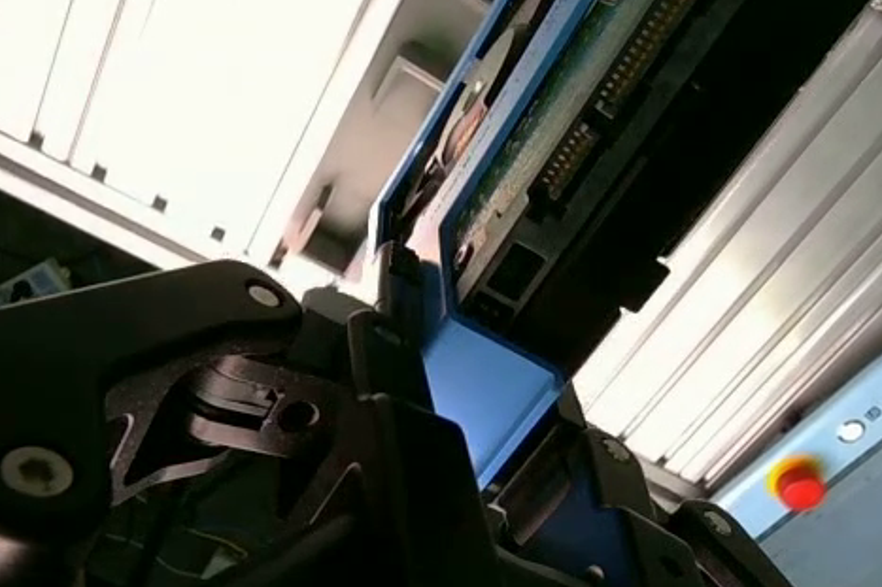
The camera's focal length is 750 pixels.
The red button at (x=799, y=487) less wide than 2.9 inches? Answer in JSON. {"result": true}
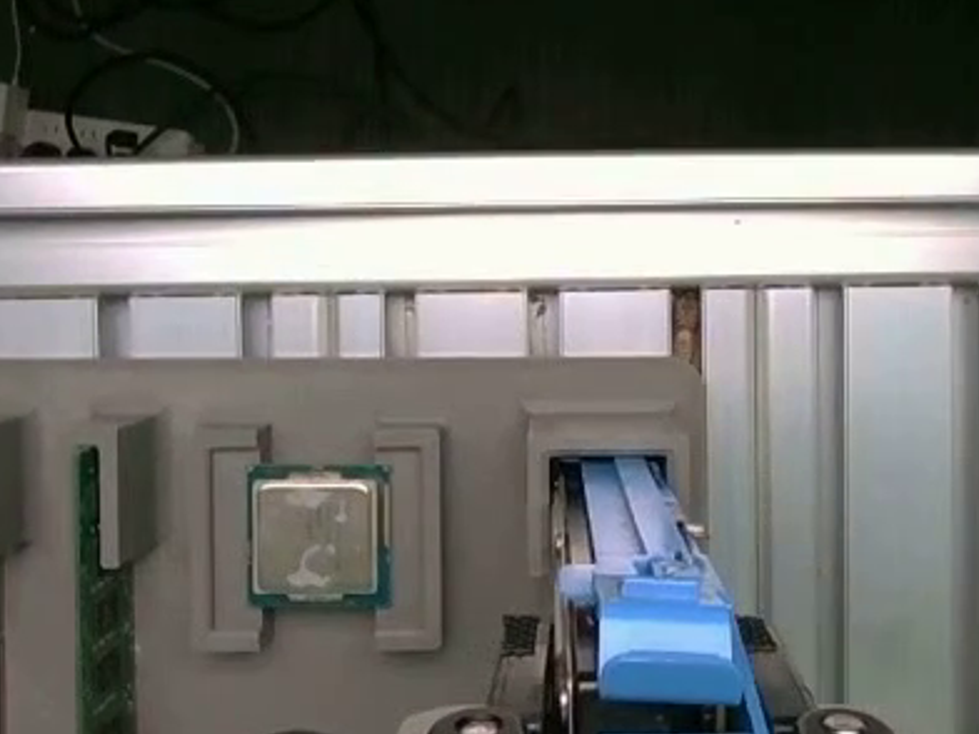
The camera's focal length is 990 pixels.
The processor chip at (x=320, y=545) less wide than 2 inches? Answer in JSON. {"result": true}
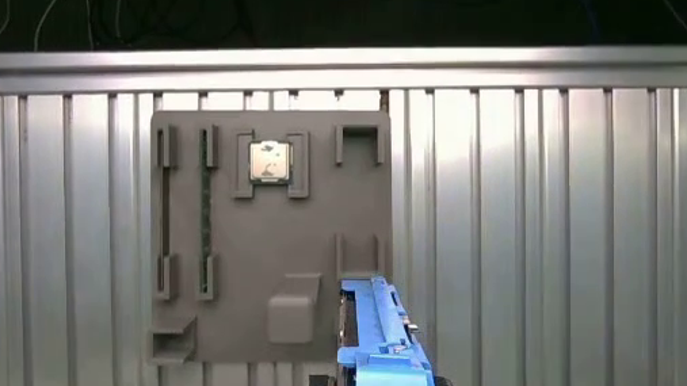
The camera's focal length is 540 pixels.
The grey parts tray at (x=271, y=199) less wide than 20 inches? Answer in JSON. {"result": true}
